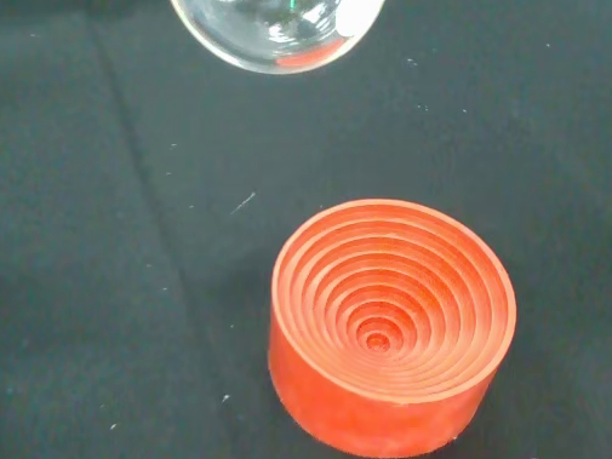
Prompt: For this image, determine the depth of the spot at pixel (516,42). I need it in cm.
Response: 48.7 centimeters.

Prompt: What's the distance to the spot at (393,326) from the camera position, in cm?
Response: 32.7 centimeters.

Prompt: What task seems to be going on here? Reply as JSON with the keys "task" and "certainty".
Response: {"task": "possibly handling or placing a clear rounded object near a red cylinder with a stepped hollow", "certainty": "low"}

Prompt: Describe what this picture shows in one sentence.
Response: A red cylindrical object with a ringed, stepped hollow in its top sits on a dark surface, with part of a clear, shiny rounded object visible at the top edge.

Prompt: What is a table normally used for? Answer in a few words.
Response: Holding things at a handy height

